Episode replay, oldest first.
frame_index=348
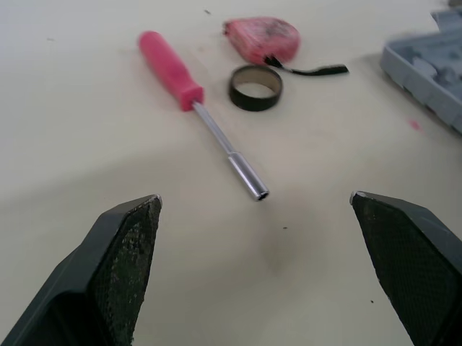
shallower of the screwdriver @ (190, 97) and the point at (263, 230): The point at (263, 230)
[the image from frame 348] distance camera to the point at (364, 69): 249 mm
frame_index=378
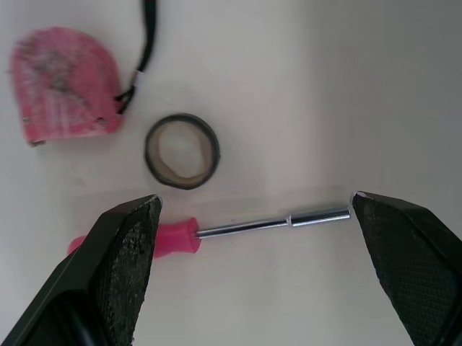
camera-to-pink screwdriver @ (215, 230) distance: 158 mm
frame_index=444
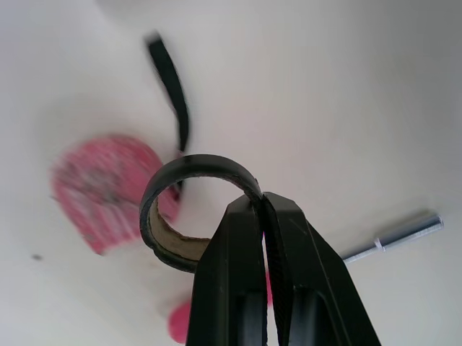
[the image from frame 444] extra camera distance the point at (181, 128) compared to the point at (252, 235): 64 mm
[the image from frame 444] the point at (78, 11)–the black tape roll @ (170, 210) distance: 95 mm
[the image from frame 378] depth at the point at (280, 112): 139 mm
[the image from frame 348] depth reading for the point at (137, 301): 79 mm
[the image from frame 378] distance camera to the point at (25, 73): 135 mm
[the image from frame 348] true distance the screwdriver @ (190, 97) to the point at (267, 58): 83 mm
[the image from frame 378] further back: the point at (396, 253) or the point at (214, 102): The point at (214, 102)
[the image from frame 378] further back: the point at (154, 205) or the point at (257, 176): The point at (257, 176)
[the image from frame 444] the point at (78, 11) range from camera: 116 mm
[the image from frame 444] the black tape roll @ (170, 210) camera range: 144 mm
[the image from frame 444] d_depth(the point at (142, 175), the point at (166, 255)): 44 mm
